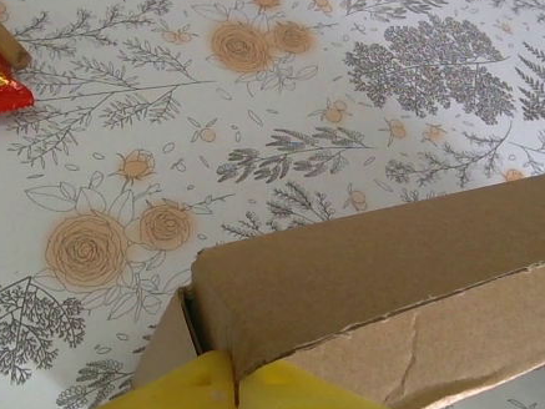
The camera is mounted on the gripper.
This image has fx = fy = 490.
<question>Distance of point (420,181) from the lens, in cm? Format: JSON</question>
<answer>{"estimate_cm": 33}</answer>
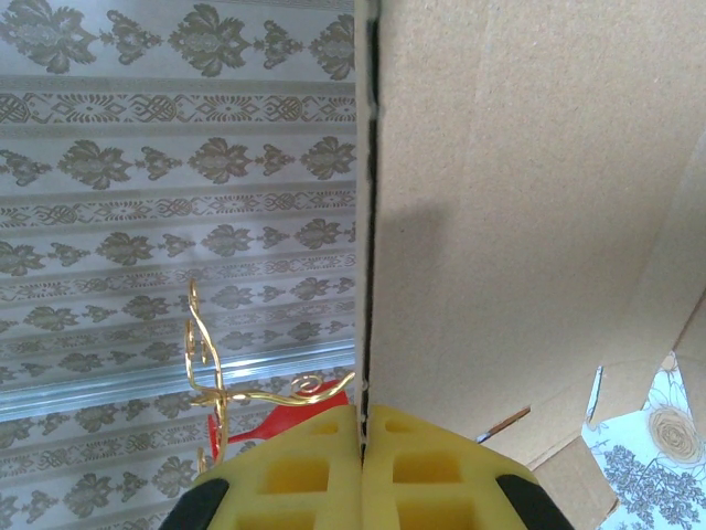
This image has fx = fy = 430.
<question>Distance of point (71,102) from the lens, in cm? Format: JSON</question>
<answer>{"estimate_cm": 42}</answer>
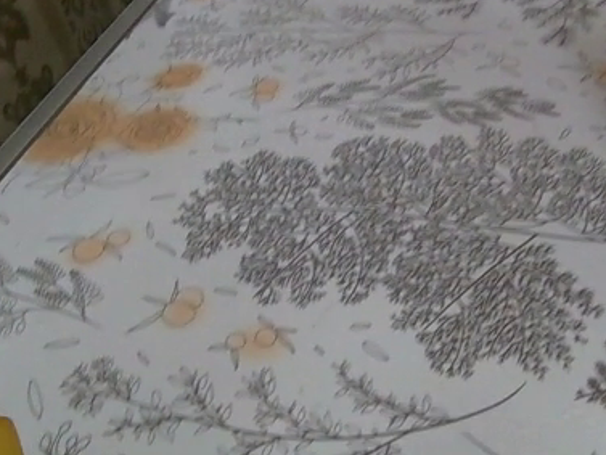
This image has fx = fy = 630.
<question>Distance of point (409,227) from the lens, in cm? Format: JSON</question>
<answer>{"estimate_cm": 21}</answer>
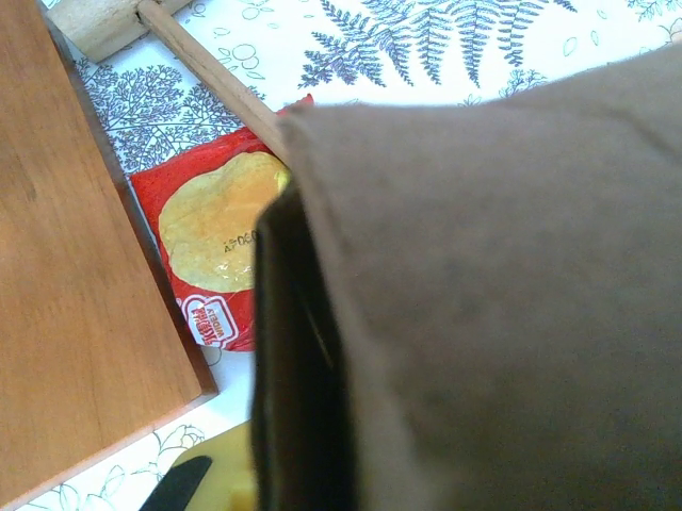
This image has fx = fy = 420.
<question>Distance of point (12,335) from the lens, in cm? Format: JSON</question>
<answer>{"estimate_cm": 14}</answer>
